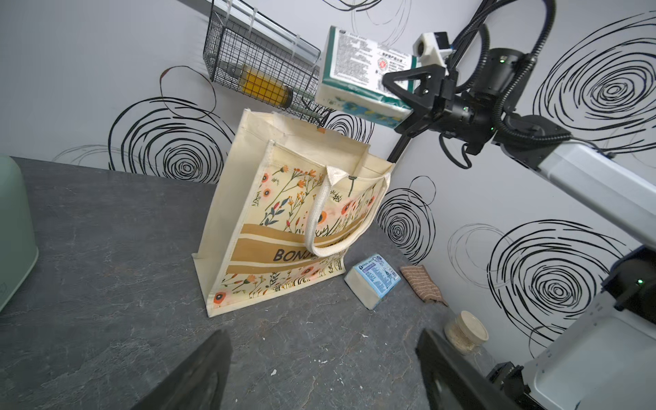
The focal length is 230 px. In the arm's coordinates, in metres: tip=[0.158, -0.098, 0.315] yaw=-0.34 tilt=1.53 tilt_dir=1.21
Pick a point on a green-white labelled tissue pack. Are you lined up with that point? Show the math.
Green-white labelled tissue pack: at (358, 71)
Where the gripper would land if it went straight down: below the image
Offset right in the image: about 0.004 m
Offset up in the image: about 0.310 m
Image right, in the arm's axes = (cos(yaw), sin(yaw)) = (cos(-0.34), sin(-0.34)) = (0.943, -0.333)
Image up, in the arm's axes = (-sin(yaw), cos(yaw)) = (0.333, 0.943)
Move = offset right * image right + offset up * image up = 0.004 * (0.943, -0.333) + 0.310 * (0.333, 0.943) = (0.107, 0.291) m
Goal = tip + move = (0.158, -0.098) + (0.107, 0.291) = (0.265, 0.193) m
Distance to move = sqrt(0.107^2 + 0.291^2) = 0.310 m
Lined up (within 0.02 m)? 0.310 >= 0.02, so no
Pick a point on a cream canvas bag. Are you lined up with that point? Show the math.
Cream canvas bag: at (284, 227)
Where the gripper would land if it went straight down: below the image
Offset right in the image: about -0.008 m
Offset up in the image: about 0.241 m
Image right, in the arm's axes = (cos(yaw), sin(yaw)) = (cos(-0.34), sin(-0.34)) = (0.943, -0.333)
Image up, in the arm's axes = (-sin(yaw), cos(yaw)) = (0.333, 0.943)
Move = offset right * image right + offset up * image up = -0.008 * (0.943, -0.333) + 0.241 * (0.333, 0.943) = (0.073, 0.230) m
Goal = tip + move = (0.158, -0.098) + (0.073, 0.230) = (0.231, 0.132) m
Distance to move = sqrt(0.073^2 + 0.230^2) = 0.241 m
Lined up (within 0.02 m)? 0.241 >= 0.02, so no
